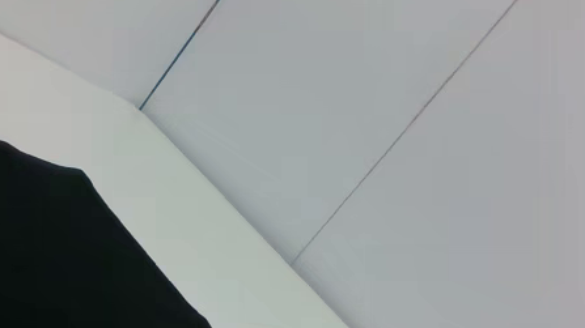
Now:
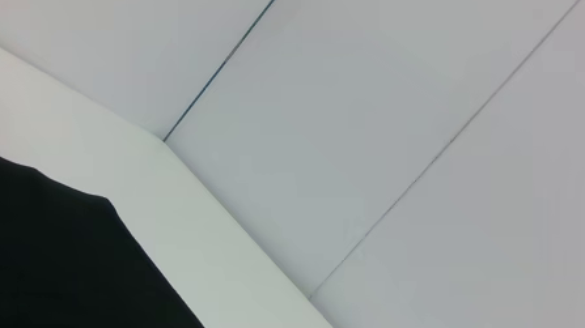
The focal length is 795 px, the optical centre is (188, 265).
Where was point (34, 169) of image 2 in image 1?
[5, 142]
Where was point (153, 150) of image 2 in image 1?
[129, 120]
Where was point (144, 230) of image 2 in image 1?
[121, 202]
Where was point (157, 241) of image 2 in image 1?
[135, 212]
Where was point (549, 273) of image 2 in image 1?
[529, 232]
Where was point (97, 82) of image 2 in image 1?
[69, 50]
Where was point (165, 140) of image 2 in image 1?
[141, 108]
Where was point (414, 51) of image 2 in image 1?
[391, 10]
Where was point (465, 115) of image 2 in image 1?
[443, 74]
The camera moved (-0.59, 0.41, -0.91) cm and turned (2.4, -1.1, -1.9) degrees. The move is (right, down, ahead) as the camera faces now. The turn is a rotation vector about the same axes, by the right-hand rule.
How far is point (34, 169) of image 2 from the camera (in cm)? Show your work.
Match in image 1: (5, 142)
Lens distortion: small
With the camera's turn undone = (5, 142) rotated by (-2.4, 1.1, 1.9) degrees = (26, 171)
Disparity in x = 26 - 34 = -8 px, too small to triangulate
Depth by eye ≈ 72.1 cm
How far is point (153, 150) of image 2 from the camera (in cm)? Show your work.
Match in image 1: (129, 120)
Lens distortion: small
With the camera's turn undone = (129, 120) rotated by (-2.4, 1.1, 1.9) degrees = (149, 153)
Disparity in x = 149 - 153 = -4 px, too small to triangulate
Depth by eye ≈ 119.0 cm
